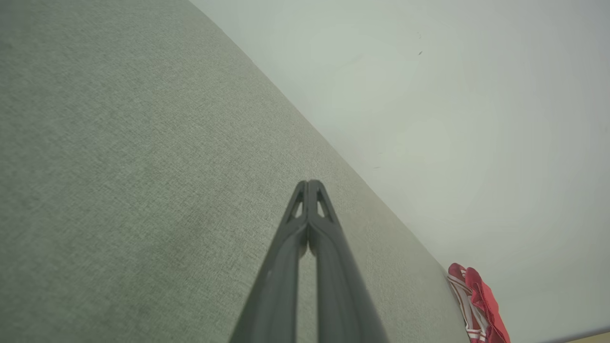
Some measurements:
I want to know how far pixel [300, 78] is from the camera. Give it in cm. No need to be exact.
Around 57 cm.
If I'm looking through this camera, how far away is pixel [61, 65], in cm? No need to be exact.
Depth: 15 cm.
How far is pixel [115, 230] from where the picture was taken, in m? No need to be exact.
The camera is 0.13 m from pixel [115, 230].
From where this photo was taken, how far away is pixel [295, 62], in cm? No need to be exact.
I'd say 55 cm.
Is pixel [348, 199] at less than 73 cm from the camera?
Yep
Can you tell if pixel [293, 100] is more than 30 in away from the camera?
Nope
